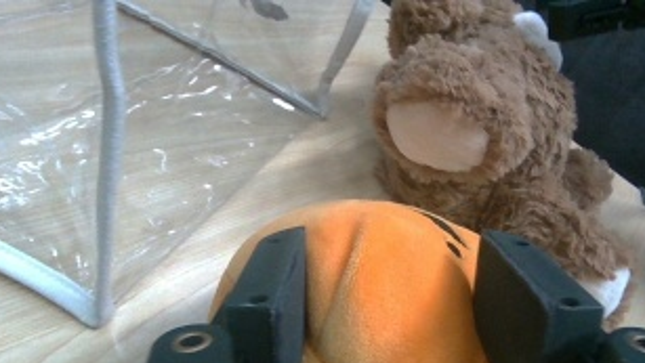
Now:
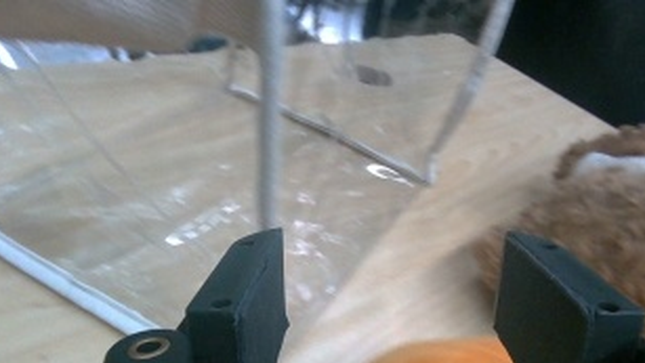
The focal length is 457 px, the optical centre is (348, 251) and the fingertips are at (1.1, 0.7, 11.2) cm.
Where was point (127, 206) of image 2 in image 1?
out of view
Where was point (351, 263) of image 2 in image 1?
[232, 185]
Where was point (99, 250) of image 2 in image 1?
out of view
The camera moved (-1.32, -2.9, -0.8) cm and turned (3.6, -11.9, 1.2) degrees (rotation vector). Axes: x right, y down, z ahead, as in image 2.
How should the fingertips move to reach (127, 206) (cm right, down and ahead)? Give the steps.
Match in image 1: out of view, so can't triangulate
Estimated depth ≈ 28.3 cm
Right of the camera = (x - centre x) * depth / focal length = (127 - 348) * 28.3 / 457 = -13.7 cm
Down from the camera = (y - centre y) * depth / focal length = (206 - 251) * 28.3 / 457 = -2.8 cm
From the fingertips = (right, down, depth) - fingertips = (-13.7, -2.8, 28.3) - (1.1, 0.7, 11.2) = (-14.8, -3.5, 17.1) cm
Between the fingers? no
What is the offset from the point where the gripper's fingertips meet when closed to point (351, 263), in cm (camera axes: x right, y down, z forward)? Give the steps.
Match in image 1: (232, 185)
Lens distortion: small
Without the rotation = (232, 185) rotated by (-3.6, 11.9, -1.2) degrees = (329, 217)
Shift in y = 217 - 263 = -46 px
Pixels from centre = 217 - 251 = -34 px
Depth = (focal length * move down - pixels from centre * move ahead) / shift = (457 * (-2.9) - (-34) * (-0.8)) / (-46) = (-1325.3 - 27.2) / (-46) = -1352.5 / (-46) = 29.4 cm
Right of the camera = (x - centre x) * depth / focal length = (351 - 348) * 29.4 / 457 = 0.2 cm
Down from the camera = (y - centre y) * depth / focal length = (263 - 251) * 29.4 / 457 = 0.8 cm
From the fingertips = (right, down, depth) - fingertips = (0.2, 0.8, 29.4) - (1.1, 0.7, 11.2) = (-0.9, 0.1, 18.2) cm
Between the fingers? no
